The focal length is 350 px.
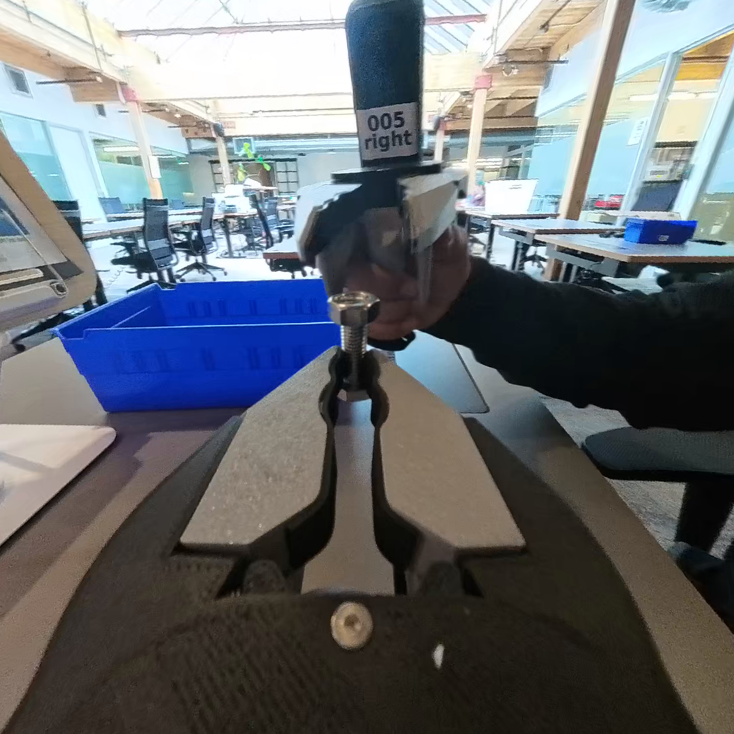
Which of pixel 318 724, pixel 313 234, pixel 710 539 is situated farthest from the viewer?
pixel 710 539

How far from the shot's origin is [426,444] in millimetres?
86

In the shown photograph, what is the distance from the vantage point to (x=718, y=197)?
3708 mm

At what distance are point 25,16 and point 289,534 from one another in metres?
7.285

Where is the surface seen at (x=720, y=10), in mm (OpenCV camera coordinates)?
(3209, -3215, 3455)

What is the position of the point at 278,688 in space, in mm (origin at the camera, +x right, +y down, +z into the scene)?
(-11, 41, 41)

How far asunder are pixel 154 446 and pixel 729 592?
0.526 m

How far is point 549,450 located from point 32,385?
622 mm

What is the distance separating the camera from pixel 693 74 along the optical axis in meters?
4.046

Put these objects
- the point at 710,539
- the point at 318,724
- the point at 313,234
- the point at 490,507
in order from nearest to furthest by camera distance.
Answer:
the point at 318,724
the point at 490,507
the point at 313,234
the point at 710,539

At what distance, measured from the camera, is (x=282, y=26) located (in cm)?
499.3

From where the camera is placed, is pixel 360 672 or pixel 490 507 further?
pixel 490 507

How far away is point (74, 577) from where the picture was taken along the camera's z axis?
8.18 inches

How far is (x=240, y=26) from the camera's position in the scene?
493.4 cm

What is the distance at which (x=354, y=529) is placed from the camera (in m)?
0.244

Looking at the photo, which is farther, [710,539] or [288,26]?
[288,26]

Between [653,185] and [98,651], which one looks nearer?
[98,651]

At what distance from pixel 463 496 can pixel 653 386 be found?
0.343 meters

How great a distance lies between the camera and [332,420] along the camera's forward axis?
11.6 cm

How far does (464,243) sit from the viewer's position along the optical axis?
26.1cm

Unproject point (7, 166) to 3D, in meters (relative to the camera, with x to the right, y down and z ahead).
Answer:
(-0.302, -0.166, 0.290)

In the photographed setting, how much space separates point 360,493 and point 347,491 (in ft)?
0.035

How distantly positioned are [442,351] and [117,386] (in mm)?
420
